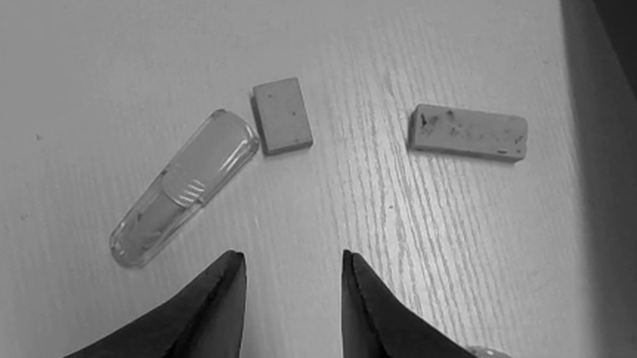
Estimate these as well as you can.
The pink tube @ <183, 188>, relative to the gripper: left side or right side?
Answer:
left
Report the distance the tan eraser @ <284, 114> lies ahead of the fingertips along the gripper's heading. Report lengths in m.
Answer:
approx. 0.12 meters
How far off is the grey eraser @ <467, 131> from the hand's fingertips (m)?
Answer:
approx. 0.16 meters
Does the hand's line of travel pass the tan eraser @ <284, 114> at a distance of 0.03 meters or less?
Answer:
nope
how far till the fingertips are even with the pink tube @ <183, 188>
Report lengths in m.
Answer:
approx. 0.09 meters
